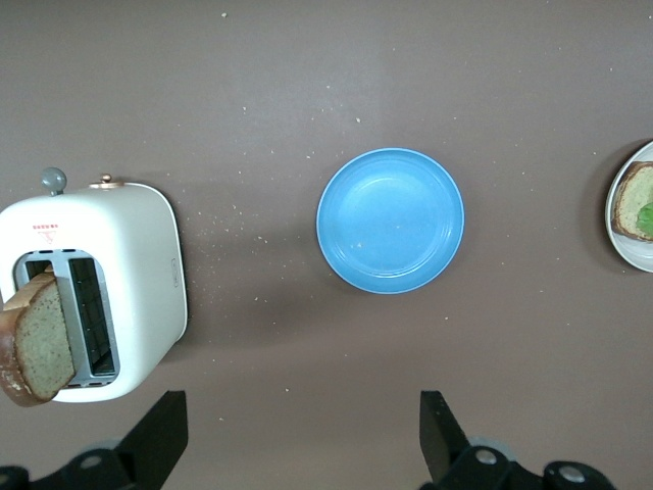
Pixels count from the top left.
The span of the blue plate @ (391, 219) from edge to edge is 7.9 inches.
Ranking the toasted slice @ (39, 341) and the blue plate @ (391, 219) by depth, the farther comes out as the blue plate.
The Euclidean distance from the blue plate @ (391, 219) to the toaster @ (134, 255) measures 12.7 inches.
